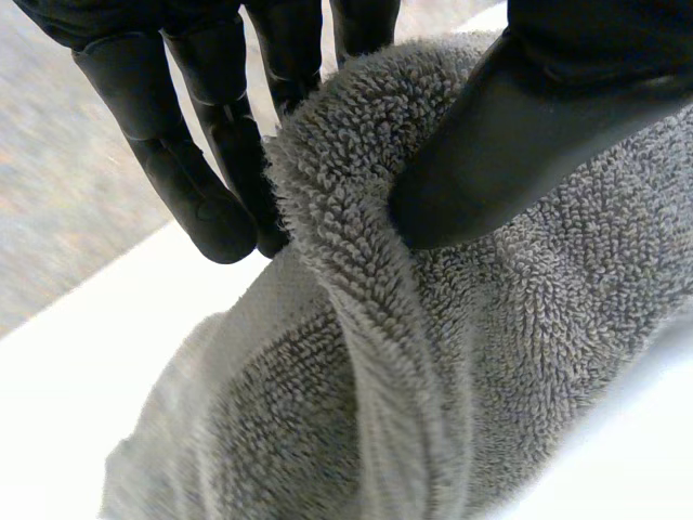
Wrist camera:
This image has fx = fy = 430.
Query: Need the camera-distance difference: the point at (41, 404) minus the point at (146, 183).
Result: -20.1 centimetres
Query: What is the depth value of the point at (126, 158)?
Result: 60.6 centimetres
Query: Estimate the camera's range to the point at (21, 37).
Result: 51.0 centimetres
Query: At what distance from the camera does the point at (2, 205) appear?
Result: 54.3 centimetres
